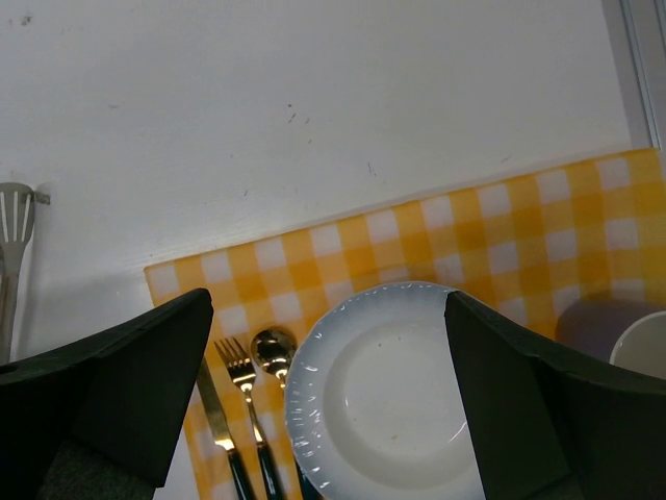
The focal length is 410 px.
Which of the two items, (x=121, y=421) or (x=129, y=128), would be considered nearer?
(x=121, y=421)

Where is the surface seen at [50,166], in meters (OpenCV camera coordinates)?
(-0.278, -0.077, 0.384)

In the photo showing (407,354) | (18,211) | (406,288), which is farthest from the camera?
(18,211)

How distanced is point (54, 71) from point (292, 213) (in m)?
0.264

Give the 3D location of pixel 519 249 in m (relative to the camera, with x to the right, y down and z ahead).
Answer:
(0.153, 0.002, 0.350)

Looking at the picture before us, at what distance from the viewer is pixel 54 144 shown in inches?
15.09

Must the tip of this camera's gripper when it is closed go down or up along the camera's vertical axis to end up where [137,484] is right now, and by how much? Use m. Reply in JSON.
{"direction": "down", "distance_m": 0.040}

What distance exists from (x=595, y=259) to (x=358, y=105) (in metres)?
0.246

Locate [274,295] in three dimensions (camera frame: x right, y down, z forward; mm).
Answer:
(-61, 43, 365)

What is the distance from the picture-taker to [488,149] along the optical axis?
0.362 m

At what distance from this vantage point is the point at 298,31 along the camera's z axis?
1.211ft

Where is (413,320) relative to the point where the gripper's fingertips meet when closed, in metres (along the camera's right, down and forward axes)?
(0.066, 0.043, 0.196)

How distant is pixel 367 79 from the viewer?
367mm

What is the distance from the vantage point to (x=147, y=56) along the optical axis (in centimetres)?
37.7

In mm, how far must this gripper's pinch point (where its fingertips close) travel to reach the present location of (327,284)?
212

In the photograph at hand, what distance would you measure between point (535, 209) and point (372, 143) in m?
0.152

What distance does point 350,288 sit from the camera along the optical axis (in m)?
0.360

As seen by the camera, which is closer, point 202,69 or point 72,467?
point 72,467

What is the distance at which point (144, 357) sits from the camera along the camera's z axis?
4.06 inches

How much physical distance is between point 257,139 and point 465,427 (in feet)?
1.042

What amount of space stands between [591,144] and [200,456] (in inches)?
17.88

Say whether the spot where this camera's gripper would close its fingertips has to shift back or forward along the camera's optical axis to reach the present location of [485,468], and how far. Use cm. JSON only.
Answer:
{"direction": "back", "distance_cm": 4.4}

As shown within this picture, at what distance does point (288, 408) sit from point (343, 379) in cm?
5.3

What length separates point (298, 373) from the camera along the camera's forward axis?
338 mm

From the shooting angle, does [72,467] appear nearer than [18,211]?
Yes

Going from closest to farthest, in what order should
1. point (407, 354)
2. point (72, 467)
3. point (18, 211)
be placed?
point (72, 467) → point (407, 354) → point (18, 211)

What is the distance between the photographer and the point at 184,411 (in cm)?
13.0
